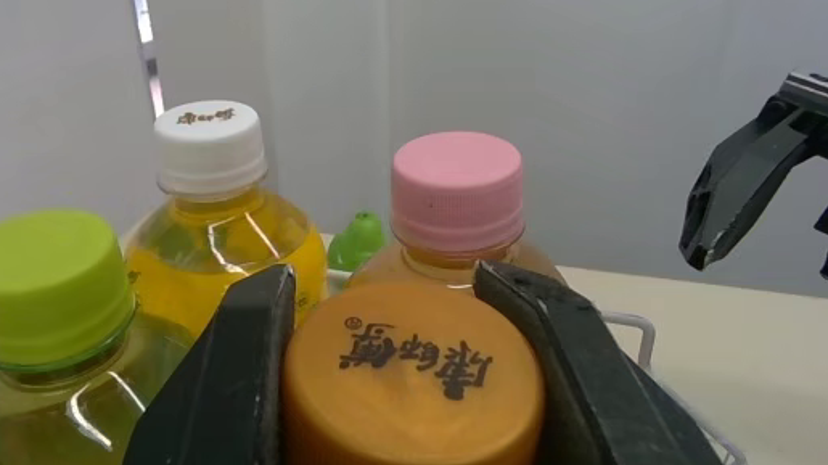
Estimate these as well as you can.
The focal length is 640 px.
> Would you be wrong to say the white cap located at (209, 139) is in neither the centre nor the left of the picture?
yes
> Which direction, left or right, must x grow across the image so that the white cap located at (209, 139) gets a larger x than the brown cap located at (414, 388)?
left
> If a laser dot intended for the brown cap located at (414, 388) fell on the yellow bottle located at (221, 229), would the dot be off to the right or left of where it should be?
left
